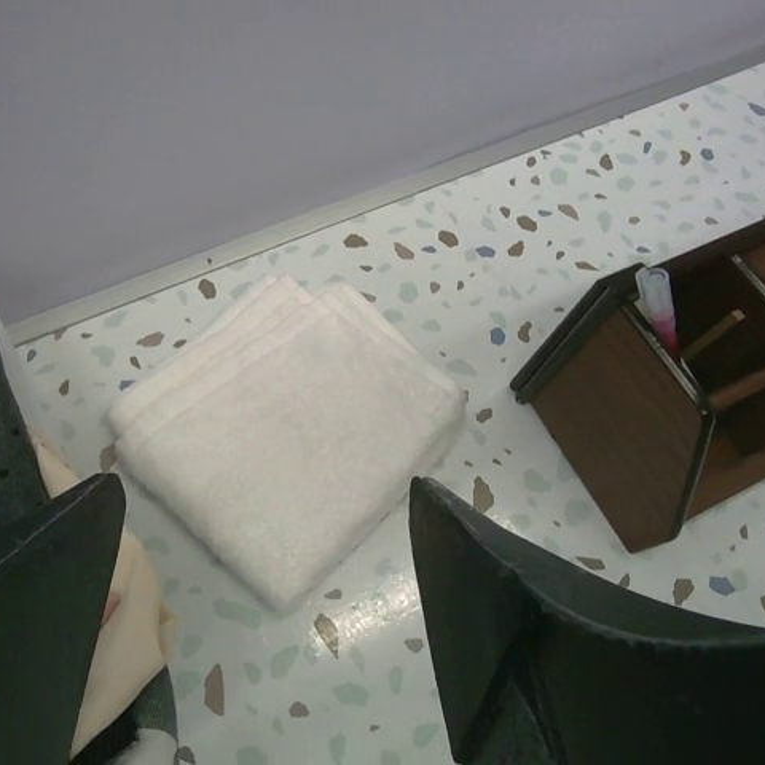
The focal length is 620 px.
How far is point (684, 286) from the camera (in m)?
0.344
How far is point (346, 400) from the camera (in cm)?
41.3
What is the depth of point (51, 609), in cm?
10.4
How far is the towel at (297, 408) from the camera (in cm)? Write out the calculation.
Physical size ≈ 19.6 cm
Edges: (188, 525), (382, 318)
Size in pixels = sqrt((382 - 188)^2 + (525 - 318)^2) = 284 px
Distance = focal length * physical size / size in pixels = 620 * 19.6 / 284 = 42.8 cm
